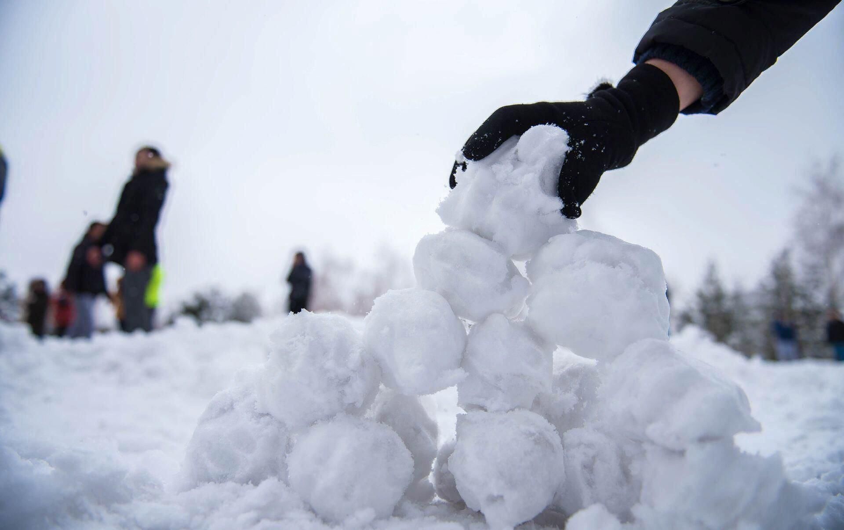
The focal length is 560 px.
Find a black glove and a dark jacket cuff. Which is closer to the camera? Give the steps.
Black glove: pixel (587, 130), depth ≈ 51.1 cm
Dark jacket cuff: pixel (693, 70), depth ≈ 56.9 cm
Compare the depths: 51.1 < 56.9
Closer to the camera: black glove
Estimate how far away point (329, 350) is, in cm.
44.6
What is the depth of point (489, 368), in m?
0.447
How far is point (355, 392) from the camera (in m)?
0.441
